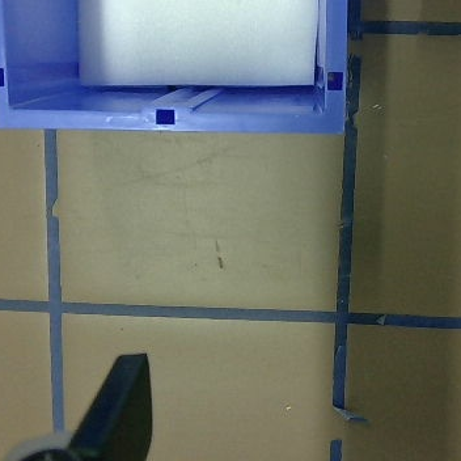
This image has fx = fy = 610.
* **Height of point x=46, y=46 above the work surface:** 3.4 inches.
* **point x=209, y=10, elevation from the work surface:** 1.2 inches.
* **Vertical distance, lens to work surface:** 18.7 inches.
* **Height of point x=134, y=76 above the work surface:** 1.3 inches.
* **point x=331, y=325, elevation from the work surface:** 0.0 inches.
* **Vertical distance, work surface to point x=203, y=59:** 1.3 inches.
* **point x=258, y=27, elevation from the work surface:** 1.2 inches.
